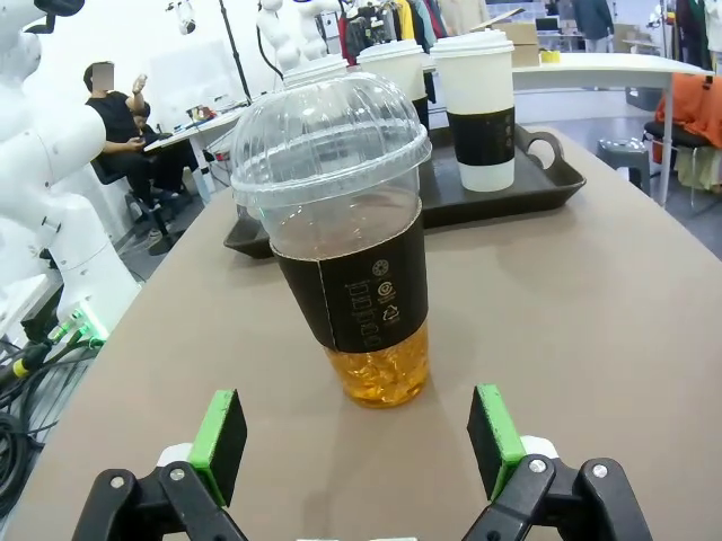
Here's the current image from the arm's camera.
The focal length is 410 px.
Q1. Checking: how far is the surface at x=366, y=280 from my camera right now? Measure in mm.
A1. The depth is 174 mm.

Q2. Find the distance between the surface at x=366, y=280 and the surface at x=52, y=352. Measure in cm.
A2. Around 67 cm, point to point.

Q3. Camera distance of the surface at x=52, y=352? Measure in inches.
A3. 22 in from the camera.

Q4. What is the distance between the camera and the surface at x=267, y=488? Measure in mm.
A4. About 202 mm.

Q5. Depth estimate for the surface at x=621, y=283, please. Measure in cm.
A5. Depth: 27 cm.

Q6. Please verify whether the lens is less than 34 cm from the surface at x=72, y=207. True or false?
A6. False

